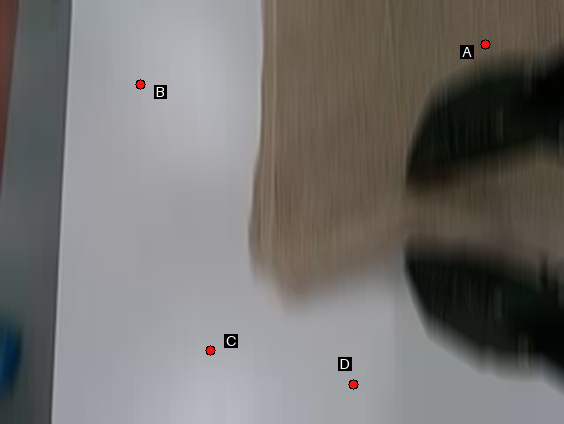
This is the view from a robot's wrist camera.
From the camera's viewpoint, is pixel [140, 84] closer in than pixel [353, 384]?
No

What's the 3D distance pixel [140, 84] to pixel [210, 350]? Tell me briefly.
0.215 m

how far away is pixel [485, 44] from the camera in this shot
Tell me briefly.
It's about 0.197 m away.

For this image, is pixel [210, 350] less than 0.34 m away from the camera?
Yes

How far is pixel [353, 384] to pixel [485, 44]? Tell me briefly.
Approximately 0.189 m.

